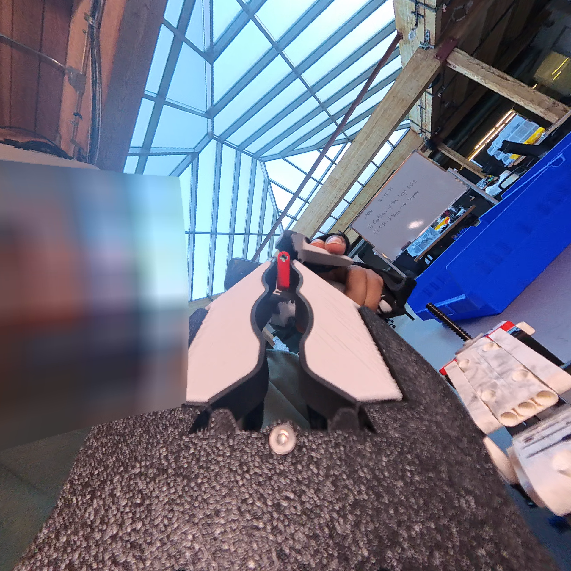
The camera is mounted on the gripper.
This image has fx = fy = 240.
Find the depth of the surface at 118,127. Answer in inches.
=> 72.7 inches.
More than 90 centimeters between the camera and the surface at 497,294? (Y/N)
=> N
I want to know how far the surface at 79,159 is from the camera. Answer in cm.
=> It's 190.0 centimeters away.
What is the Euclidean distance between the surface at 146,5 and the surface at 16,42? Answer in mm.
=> Somewhere around 887 millimeters.
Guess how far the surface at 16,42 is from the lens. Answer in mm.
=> Looks like 1531 millimeters.
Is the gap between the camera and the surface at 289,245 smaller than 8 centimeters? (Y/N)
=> N
